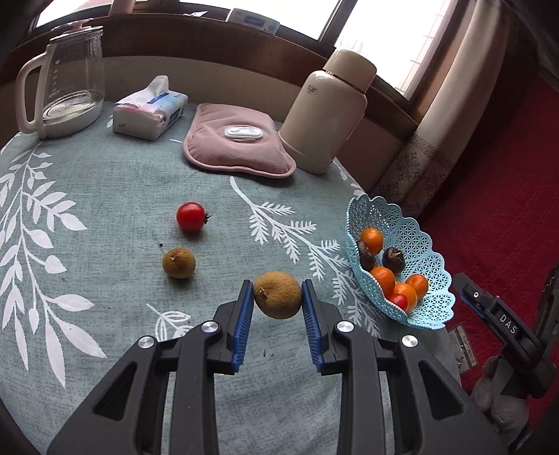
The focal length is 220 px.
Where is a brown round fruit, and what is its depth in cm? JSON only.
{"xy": [276, 291], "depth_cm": 11.0}
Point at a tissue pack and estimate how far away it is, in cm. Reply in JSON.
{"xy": [146, 112], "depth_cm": 23.7}
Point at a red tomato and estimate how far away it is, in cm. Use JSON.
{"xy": [193, 217], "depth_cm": 19.1}
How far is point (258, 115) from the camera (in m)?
0.36
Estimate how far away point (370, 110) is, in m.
0.62
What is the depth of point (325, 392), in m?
0.14
